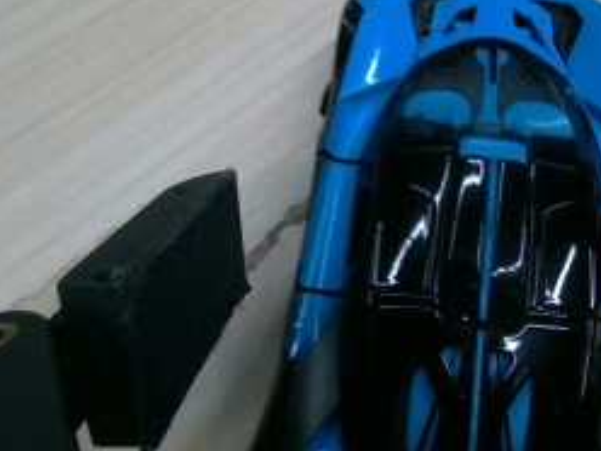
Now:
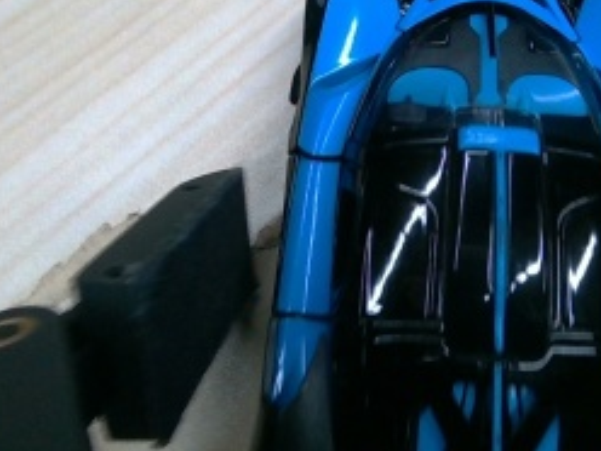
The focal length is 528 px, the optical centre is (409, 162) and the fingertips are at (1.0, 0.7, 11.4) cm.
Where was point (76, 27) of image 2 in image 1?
[142, 32]
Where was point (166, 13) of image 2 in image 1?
[218, 23]
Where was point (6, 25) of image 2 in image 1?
[83, 27]
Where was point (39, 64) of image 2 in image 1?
[109, 60]
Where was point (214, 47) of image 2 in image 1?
[258, 53]
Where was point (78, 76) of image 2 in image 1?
[141, 72]
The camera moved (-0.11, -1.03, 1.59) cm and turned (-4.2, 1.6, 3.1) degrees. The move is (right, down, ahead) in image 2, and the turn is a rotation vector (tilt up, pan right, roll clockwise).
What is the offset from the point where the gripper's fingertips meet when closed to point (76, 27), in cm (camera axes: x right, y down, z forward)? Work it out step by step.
Same point in image 1: (142, 32)
Lens distortion: small
Corrected for the turn = (142, 32) rotated by (4.2, -1.6, -3.1) degrees = (110, 4)
Parallax in x = 110 − 76 = 34 px
Pixels from centre = 110 − 409 = -299 px
Depth = (focal length × move right − pixels from centre × move ahead) ÷ parallax = (528 × (-0.11) − (-299) × 1.59) ÷ 34 = (-58.08 − (-475.41)) ÷ 34 = 417.33 ÷ 34 = 12.3 cm
Right of the camera ≈ -7.9 cm
Down from the camera ≈ -3.2 cm
Offset = (right, down, depth) − fingertips = (-7.9, -3.2, 12.3) − (1.0, 0.7, 11.4) = (-8.9, -3.9, 0.9) cm
Would closing now pinch that exact spot? no
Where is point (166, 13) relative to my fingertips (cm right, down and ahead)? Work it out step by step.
Same point in image 1: (218, 23)
Lens distortion: small
Corrected for the turn = (218, 23) rotated by (4.2, -1.6, -3.1) degrees = (188, -10)
Parallax in y = -10 − 13 = -23 px
Pixels from centre = -10 − 162 = -172 px
Depth = (focal length × move down − pixels from centre × move ahead) ÷ parallax = (528 × (-1.03) − (-172) × 1.59) ÷ (-23) = (-543.84 − (-273.48)) ÷ (-23) = -270.36 ÷ (-23) = 11.8 cm
Right of the camera = (x − centre x) × depth ÷ focal length = (166 − 409) × 11.8 ÷ 528 = -5.4 cm
Down from the camera = (y − centre y) × depth ÷ focal length = (13 − 162) × 11.8 ÷ 528 = -3.3 cm
Offset = (right, down, depth) − fingertips = (-5.4, -3.3, 11.8) − (1.0, 0.7, 11.4) = (-6.4, -4.0, 0.4) cm
Would closing now pinch that exact spot? no
